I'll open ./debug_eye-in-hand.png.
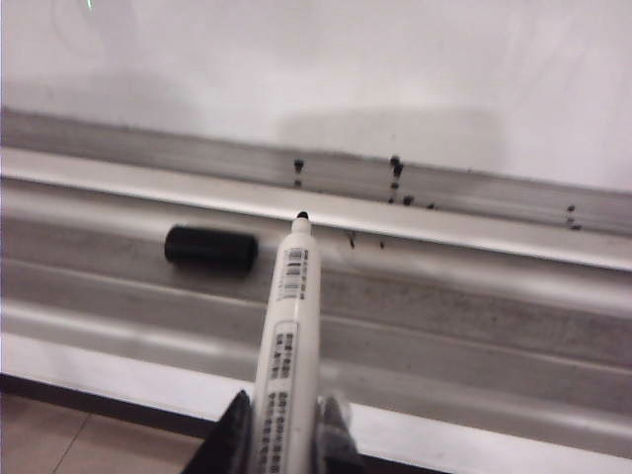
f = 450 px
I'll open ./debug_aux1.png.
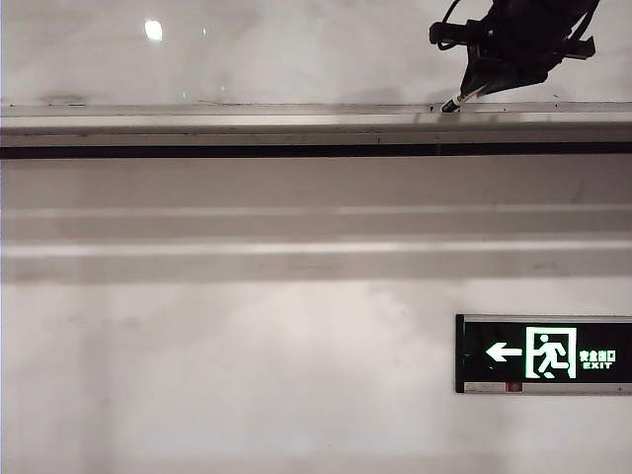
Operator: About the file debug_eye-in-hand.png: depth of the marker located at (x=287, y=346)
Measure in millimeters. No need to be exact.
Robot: 108 mm
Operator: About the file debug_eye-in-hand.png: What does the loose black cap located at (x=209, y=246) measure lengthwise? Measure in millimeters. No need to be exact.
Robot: 35 mm
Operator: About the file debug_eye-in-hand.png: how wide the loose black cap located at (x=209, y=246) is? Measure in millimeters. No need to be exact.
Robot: 14 mm
